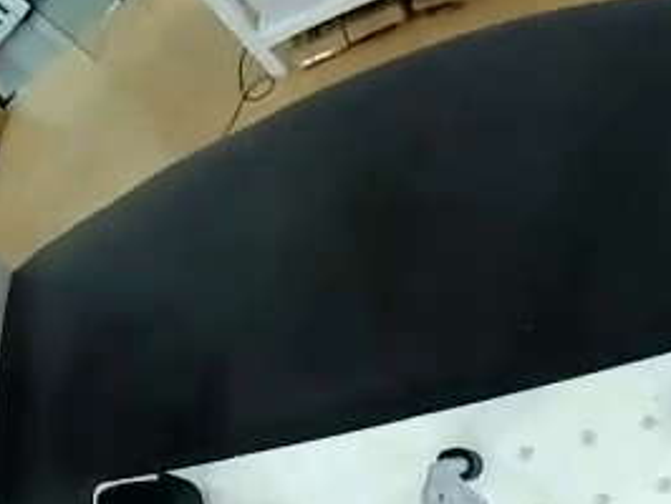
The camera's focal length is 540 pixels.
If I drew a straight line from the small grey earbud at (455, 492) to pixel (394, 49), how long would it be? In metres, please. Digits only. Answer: 1.475
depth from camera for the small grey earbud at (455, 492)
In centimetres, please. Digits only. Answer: 12.3
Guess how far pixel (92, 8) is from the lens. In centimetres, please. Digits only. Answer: 303.2
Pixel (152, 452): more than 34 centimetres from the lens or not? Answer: No
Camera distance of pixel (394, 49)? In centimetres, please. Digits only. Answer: 144.6
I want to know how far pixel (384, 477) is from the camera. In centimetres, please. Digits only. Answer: 16.6
